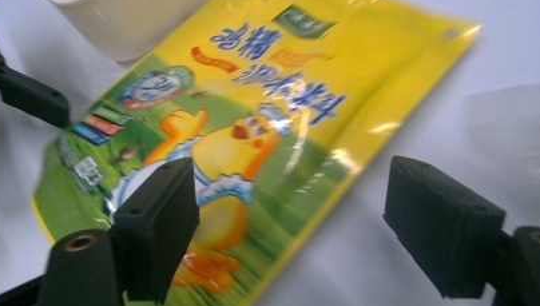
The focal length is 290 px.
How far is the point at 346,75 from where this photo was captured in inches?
5.12

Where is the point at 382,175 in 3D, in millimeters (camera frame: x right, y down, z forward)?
(47, 10, 122)

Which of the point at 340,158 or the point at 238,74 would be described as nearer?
the point at 340,158

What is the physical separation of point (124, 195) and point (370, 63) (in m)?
0.121

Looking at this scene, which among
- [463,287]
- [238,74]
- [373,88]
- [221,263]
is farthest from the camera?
[238,74]

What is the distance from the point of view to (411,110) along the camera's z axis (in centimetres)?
12.4

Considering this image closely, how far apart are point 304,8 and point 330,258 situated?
137 mm

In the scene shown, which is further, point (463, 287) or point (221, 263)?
point (221, 263)

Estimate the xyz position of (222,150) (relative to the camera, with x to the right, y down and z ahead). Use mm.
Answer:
(-19, -1, 118)

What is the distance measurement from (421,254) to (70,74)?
0.246m

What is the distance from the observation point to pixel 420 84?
13.0 centimetres

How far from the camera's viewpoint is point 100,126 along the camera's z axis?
142 millimetres

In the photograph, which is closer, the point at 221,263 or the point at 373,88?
the point at 221,263

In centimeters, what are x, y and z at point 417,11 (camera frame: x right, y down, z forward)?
(8.1, -7.8, 15.9)

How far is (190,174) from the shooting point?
8.6cm

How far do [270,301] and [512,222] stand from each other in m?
0.090

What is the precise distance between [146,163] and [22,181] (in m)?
0.102

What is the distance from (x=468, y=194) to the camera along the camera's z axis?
6.8 centimetres

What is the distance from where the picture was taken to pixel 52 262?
5.2cm

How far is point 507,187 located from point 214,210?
4.32 inches

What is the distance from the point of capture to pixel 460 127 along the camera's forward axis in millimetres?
126

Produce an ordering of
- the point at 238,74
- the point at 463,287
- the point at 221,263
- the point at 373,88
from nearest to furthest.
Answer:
the point at 463,287
the point at 221,263
the point at 373,88
the point at 238,74

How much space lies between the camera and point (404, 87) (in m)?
0.129
